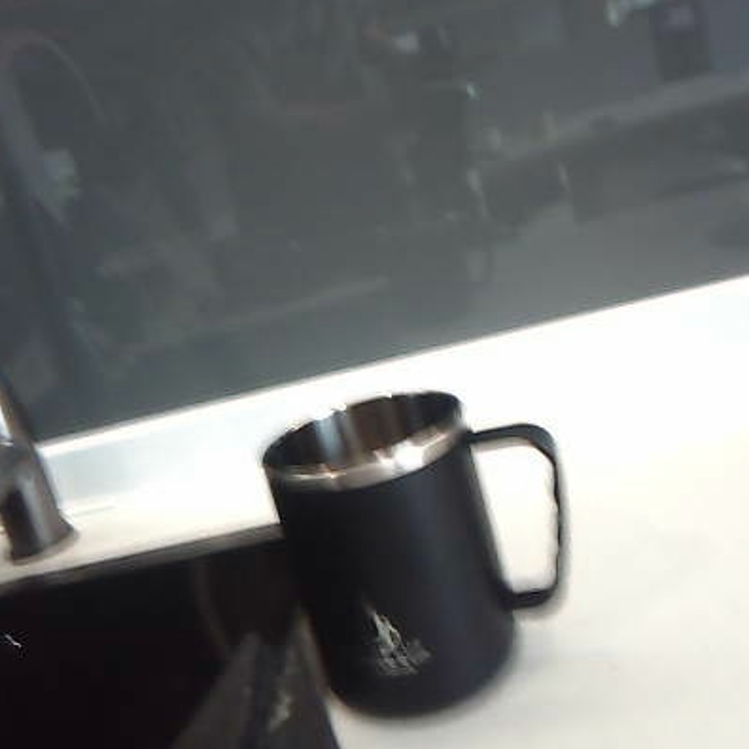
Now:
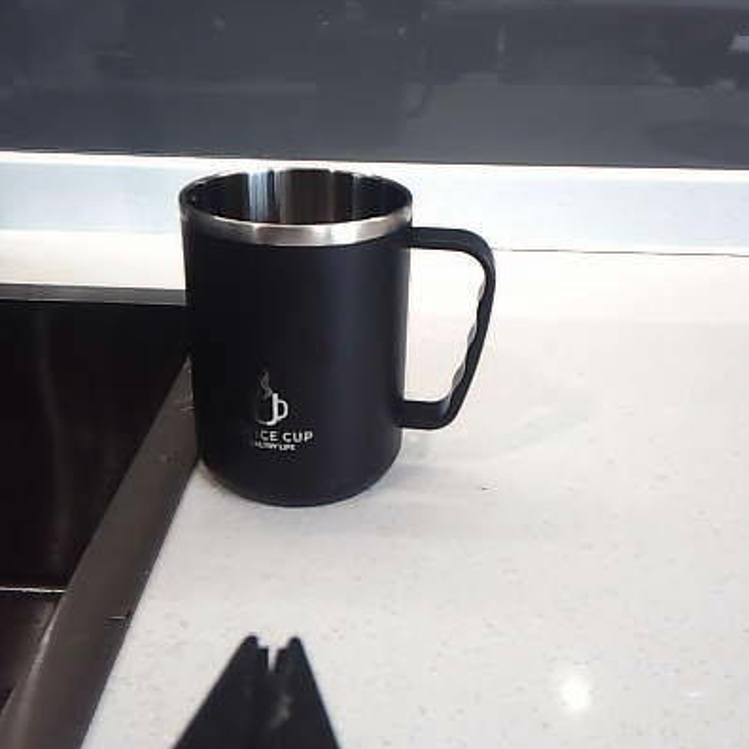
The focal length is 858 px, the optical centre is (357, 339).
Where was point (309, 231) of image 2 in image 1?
[380, 467]
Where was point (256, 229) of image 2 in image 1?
[333, 479]
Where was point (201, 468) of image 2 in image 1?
[340, 701]
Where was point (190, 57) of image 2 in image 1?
[261, 304]
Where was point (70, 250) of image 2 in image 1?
[195, 501]
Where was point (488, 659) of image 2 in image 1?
out of view
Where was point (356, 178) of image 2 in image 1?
[411, 397]
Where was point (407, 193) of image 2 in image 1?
[458, 403]
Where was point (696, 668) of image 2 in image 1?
out of view
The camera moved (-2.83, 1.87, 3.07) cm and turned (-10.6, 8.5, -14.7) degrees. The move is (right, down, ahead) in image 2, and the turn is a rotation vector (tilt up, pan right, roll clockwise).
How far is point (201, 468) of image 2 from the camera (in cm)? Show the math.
Same point in image 1: (340, 701)
Lens distortion: small
Without the rotation = (340, 701) rotated by (10.6, -8.5, 14.7) degrees = (148, 501)
Shift in x = 148 − 201 = -53 px
Pixels from centre = 148 − 357 = -209 px
Depth = (focal length × move right − pixels from centre × move ahead) ÷ shift = (858 × (-2.83) − (-209) × 3.07) ÷ (-53) = (-2428.14 − (-641.63)) ÷ (-53) = -1786.51 ÷ (-53) = 33.7 cm
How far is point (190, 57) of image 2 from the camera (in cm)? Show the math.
Same point in image 1: (261, 304)
Lens distortion: small
Without the rotation = (261, 304) rotated by (10.6, -8.5, 14.7) degrees = (159, 98)
Shift in y = 98 − 57 = 41 px
Pixels from centre = 98 − 339 = -241 px
Depth = (focal length × move down − pixels from centre × move ahead) ÷ shift = (858 × 1.87 − (-241) × 3.07) ÷ 41 = (1604.46 − (-739.87)) ÷ 41 = 2344.33 ÷ 41 = 57.2 cm
